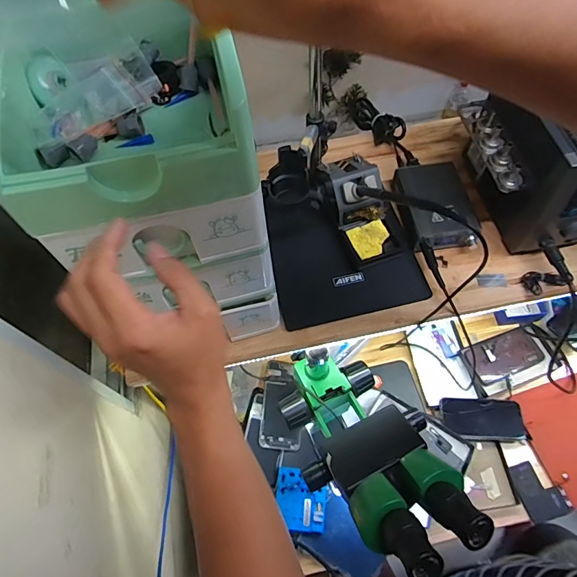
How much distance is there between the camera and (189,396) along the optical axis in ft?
0.987

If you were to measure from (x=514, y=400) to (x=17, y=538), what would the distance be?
0.732 meters

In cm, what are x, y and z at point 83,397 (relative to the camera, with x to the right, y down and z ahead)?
(-25.1, 13.3, 51.1)

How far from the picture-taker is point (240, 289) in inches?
17.35

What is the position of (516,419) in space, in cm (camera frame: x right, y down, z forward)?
(39.3, 22.5, 72.0)

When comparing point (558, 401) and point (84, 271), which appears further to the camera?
point (558, 401)

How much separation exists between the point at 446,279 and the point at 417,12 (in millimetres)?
454

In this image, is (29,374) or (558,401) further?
(558,401)

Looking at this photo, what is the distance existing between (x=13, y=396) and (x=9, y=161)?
213mm

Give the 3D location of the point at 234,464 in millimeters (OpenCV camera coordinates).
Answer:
(-41, 134, 318)

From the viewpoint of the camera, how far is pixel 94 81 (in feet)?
1.149

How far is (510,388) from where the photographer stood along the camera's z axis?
743mm

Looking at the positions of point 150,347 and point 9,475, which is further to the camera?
point 9,475

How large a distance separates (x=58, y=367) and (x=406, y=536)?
405 mm

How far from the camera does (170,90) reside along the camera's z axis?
37.7 centimetres

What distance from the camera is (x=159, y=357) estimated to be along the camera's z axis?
0.274 meters

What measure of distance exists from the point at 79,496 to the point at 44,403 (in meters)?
0.114

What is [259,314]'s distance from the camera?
49.2 centimetres

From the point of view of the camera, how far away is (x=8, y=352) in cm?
38.1

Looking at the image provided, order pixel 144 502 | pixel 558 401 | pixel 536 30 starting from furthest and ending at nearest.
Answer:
1. pixel 558 401
2. pixel 144 502
3. pixel 536 30

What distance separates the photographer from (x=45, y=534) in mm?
385

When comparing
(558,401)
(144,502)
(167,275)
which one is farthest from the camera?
(558,401)

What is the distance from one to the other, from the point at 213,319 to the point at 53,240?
0.144 meters
